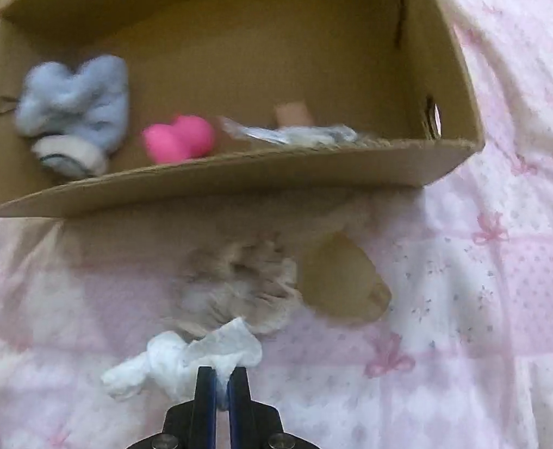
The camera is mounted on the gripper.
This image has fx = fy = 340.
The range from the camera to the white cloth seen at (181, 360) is 12 cm.
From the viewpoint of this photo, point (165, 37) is 24 cm away.
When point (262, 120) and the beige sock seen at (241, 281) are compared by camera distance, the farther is point (262, 120).
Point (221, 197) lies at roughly 21 cm from the camera.
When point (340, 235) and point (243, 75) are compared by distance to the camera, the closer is point (340, 235).
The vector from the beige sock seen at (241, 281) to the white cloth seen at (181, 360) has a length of 6 cm.
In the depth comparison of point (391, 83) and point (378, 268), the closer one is point (378, 268).
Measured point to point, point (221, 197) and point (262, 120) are 6 cm apart.
